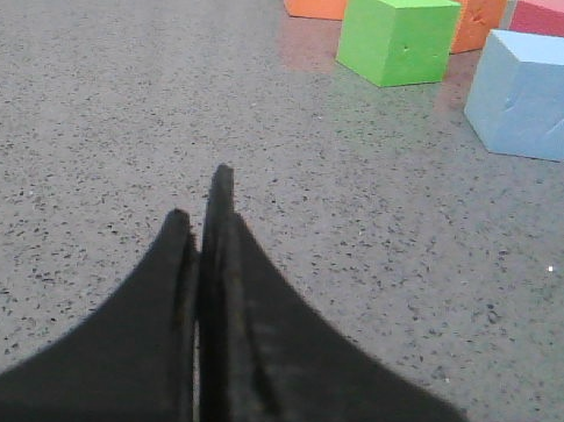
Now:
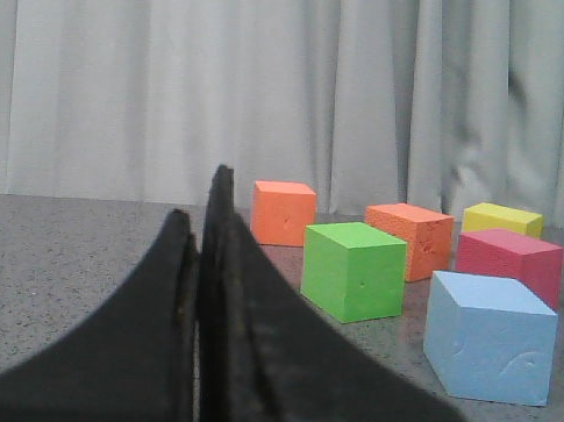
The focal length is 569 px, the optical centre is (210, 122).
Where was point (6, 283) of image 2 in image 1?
[30, 40]
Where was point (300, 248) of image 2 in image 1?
[338, 20]
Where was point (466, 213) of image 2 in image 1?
out of view
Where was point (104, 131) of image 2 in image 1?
out of view
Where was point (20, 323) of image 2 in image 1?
[47, 75]
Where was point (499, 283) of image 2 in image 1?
[563, 42]
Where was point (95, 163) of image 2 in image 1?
out of view
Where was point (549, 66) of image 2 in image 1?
out of view
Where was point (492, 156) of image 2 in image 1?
out of view
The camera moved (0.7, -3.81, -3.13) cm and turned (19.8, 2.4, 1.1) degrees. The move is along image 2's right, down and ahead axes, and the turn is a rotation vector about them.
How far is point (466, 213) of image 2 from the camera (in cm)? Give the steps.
Same point in image 1: out of view, so can't triangulate
Estimated depth ≈ 61.8 cm
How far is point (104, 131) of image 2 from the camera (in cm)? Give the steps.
Same point in image 1: out of view, so can't triangulate
Estimated depth ≈ 77.6 cm
